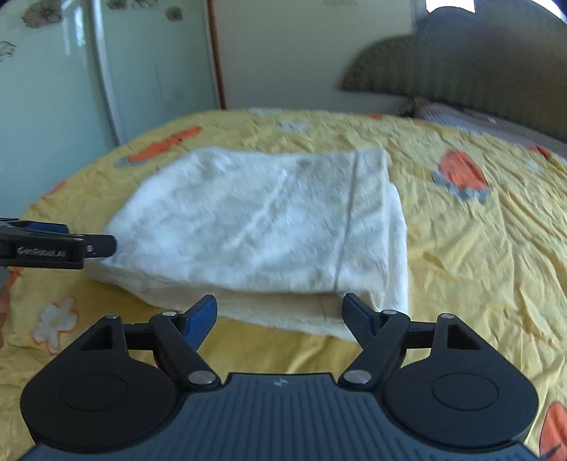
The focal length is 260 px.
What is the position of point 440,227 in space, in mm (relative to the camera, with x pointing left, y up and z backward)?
(-163, 11, -236)

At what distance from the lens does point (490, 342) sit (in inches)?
5.28

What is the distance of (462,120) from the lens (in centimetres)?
73.5

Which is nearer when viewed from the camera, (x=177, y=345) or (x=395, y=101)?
(x=177, y=345)

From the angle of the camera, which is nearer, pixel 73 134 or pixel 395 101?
pixel 73 134

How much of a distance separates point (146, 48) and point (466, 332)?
1.331 metres

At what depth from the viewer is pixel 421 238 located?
22.6 centimetres

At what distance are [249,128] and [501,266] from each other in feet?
1.711

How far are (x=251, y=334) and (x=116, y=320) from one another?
0.342 feet

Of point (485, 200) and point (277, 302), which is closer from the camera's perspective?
point (277, 302)

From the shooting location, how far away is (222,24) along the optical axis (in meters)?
1.136

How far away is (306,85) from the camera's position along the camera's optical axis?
1.251m

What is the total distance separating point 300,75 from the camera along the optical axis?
1.229 meters

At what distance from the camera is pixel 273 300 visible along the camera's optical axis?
0.538 ft

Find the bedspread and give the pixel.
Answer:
[471, 255]

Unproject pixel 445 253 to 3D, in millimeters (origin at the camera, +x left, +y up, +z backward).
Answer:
(-149, -14, -206)

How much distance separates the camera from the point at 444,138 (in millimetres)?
468

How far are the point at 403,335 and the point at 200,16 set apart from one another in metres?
1.675
